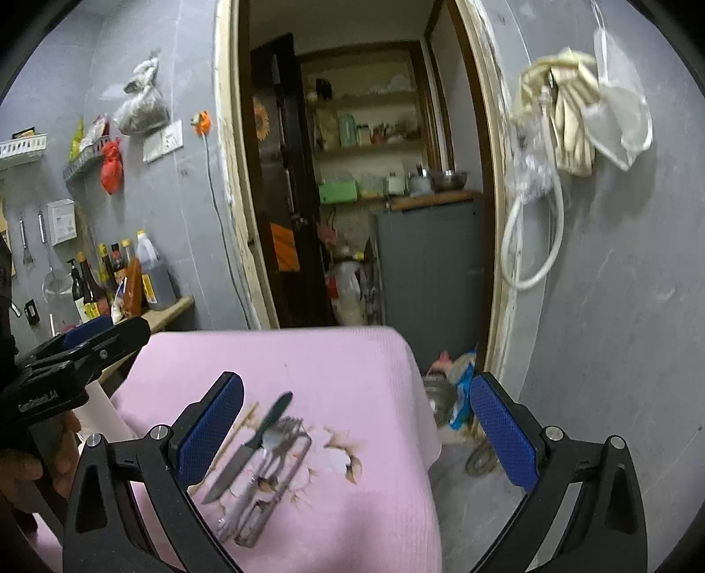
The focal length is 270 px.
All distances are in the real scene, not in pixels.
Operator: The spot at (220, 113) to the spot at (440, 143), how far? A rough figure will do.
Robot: 1459 millimetres
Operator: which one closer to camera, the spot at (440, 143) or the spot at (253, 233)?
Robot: the spot at (253, 233)
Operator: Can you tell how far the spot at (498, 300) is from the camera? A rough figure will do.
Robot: 719 millimetres
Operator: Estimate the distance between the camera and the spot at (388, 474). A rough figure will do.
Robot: 212 millimetres
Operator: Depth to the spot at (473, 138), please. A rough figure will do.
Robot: 1043 millimetres
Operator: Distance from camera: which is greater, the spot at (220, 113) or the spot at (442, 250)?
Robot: the spot at (442, 250)
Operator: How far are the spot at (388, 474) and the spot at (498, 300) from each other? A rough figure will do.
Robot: 659 millimetres
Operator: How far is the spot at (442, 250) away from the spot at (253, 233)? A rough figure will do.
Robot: 701 millimetres
